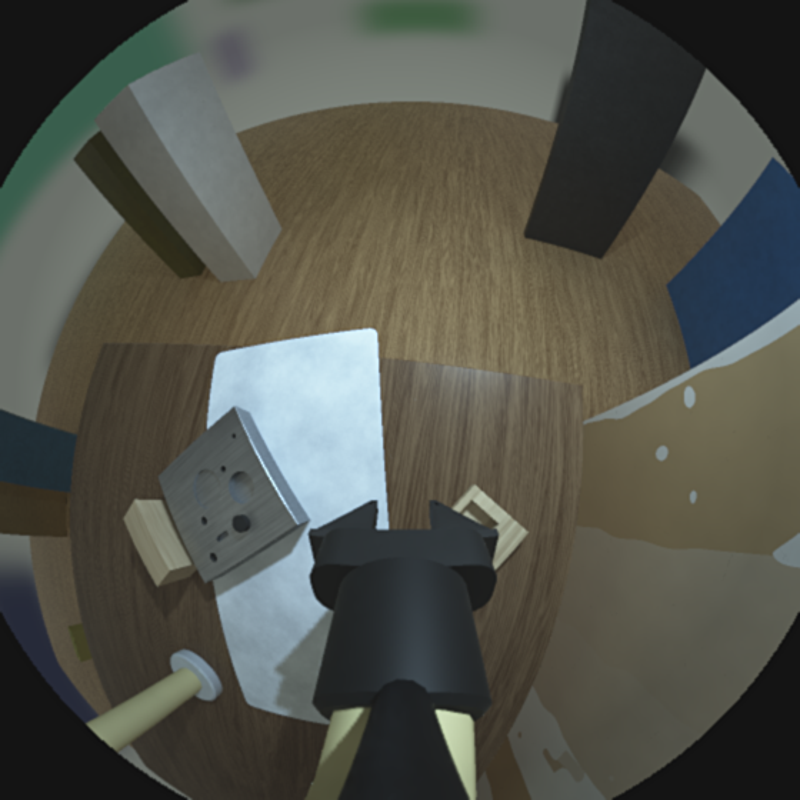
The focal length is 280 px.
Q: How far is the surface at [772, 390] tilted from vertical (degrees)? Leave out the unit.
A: 0
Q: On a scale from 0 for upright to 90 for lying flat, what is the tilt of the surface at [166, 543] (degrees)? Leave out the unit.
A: 0
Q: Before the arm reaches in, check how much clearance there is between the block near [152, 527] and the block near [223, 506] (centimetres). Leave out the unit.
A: 1.5
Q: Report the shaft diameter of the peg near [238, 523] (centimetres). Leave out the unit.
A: 1.8
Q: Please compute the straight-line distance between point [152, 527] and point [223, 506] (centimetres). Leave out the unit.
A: 11.4
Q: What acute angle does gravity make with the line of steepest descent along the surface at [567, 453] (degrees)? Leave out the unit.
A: 90
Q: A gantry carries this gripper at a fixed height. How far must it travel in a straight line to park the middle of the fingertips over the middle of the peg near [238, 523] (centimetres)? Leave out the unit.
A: 16.6
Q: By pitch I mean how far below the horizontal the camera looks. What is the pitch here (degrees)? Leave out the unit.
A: 73
